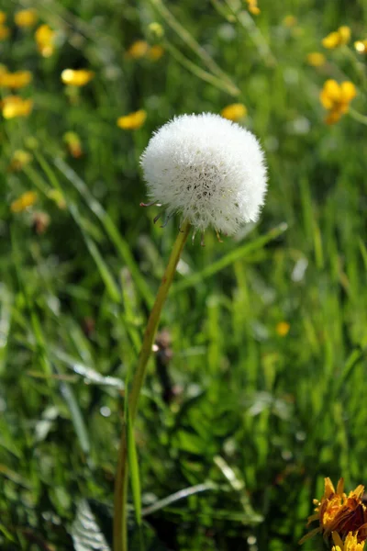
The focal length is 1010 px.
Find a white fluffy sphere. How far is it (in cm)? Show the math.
Location: (206, 172)
Endpoints: (152, 137), (261, 206)
Apparent size = sqrt((261 - 152)**2 + (206 - 137)**2) = 129 px
Physical size ~ 4.2 cm
Depth = focal length * physical size / apparent size = 1010 * 4.2 / 129 = 32.9 cm
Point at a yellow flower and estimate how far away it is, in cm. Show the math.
Location: (337, 98)
Endpoints: (328, 123), (345, 81)
Apparent size = sqrt((345 - 328)**2 + (123 - 81)**2) = 45 px
Physical size ~ 2.5 cm
Depth = focal length * physical size / apparent size = 1010 * 2.5 / 45 = 56.1 cm
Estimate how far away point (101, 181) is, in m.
0.677
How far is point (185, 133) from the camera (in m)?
0.332
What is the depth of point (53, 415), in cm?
47.5
